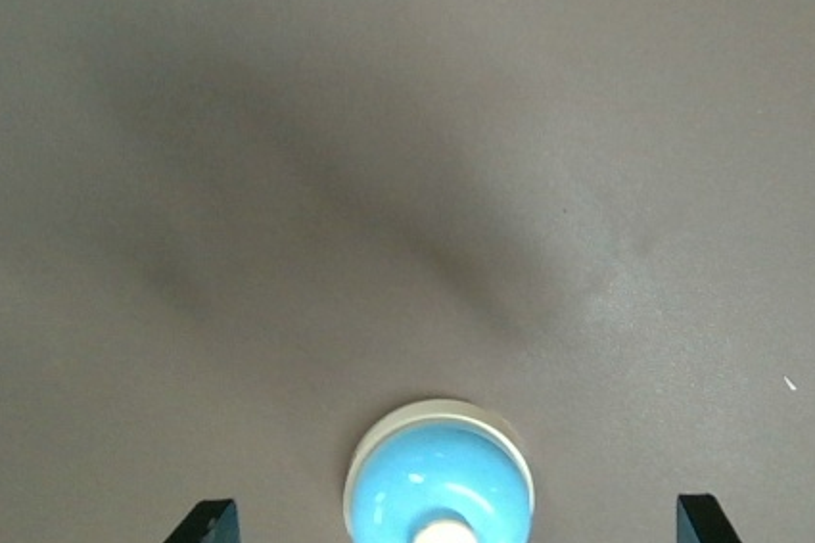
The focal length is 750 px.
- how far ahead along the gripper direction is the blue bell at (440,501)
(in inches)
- Around 2.2 in forward.
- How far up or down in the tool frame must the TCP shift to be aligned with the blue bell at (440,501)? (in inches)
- It's 1.0 in down in the gripper's frame.
